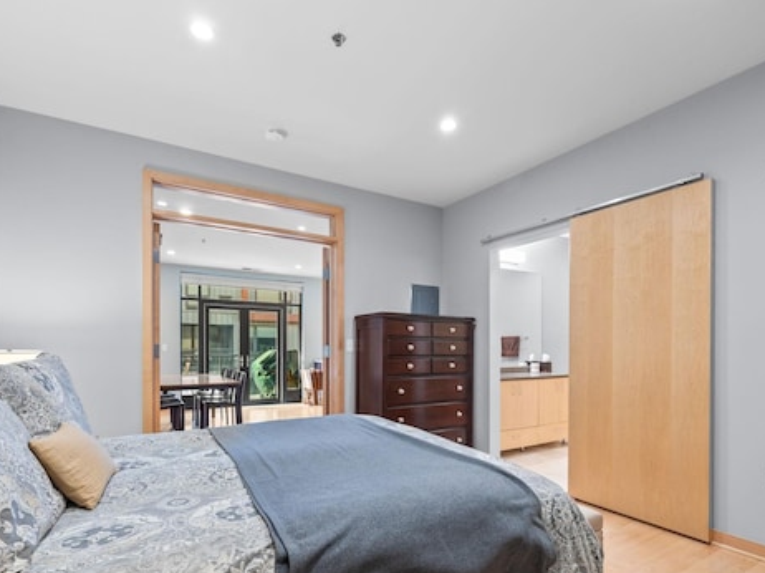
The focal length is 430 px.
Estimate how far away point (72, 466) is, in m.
1.271
